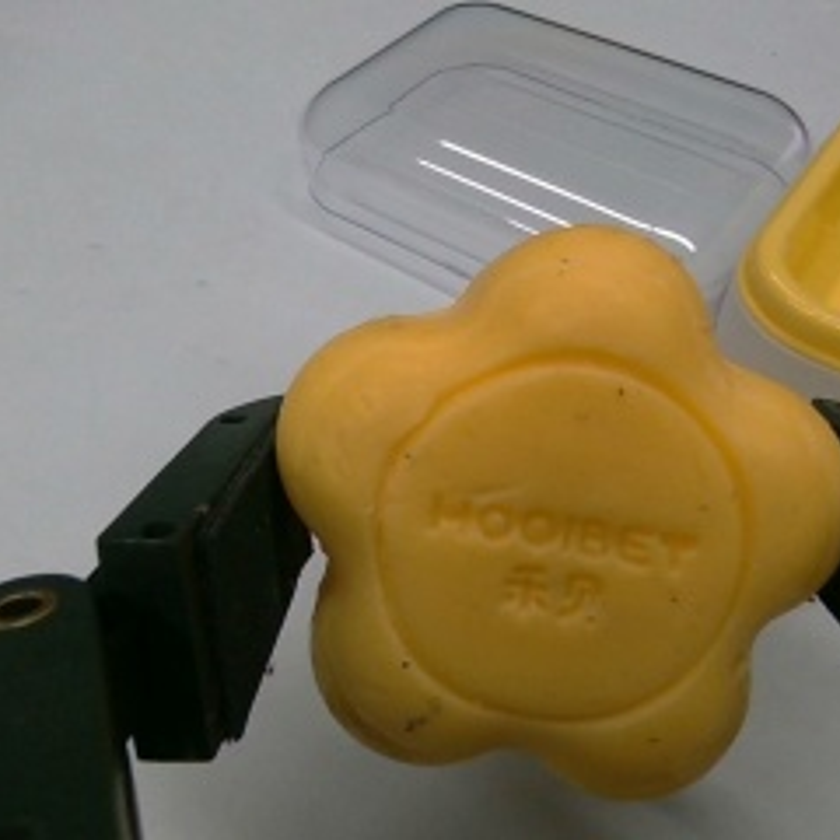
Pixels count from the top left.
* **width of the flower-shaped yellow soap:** 0.052 meters
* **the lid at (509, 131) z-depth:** 0.245 meters
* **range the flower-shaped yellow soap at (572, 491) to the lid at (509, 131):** 0.201 meters
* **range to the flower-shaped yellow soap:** 0.070 meters
